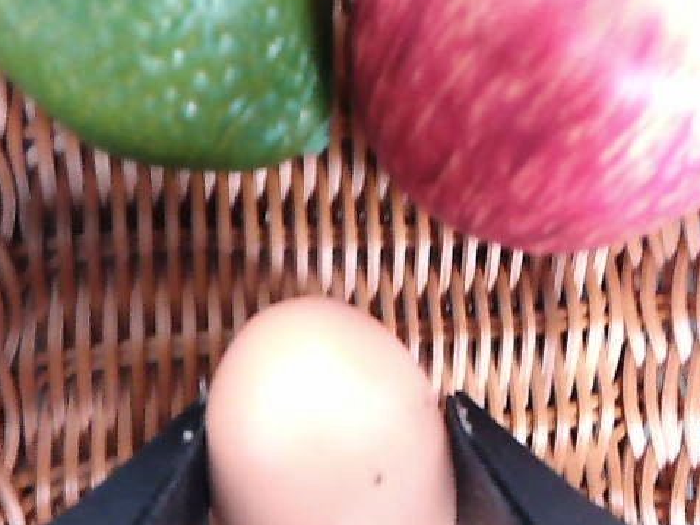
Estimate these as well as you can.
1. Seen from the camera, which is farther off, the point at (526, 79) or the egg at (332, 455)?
The egg at (332, 455).
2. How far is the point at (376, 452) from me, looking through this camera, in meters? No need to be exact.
0.10 m.
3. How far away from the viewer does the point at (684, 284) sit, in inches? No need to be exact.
5 in.
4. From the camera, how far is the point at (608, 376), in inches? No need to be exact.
6 in.
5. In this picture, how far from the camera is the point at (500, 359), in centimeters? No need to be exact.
15 cm.
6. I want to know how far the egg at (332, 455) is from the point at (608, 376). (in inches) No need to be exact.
3 in.
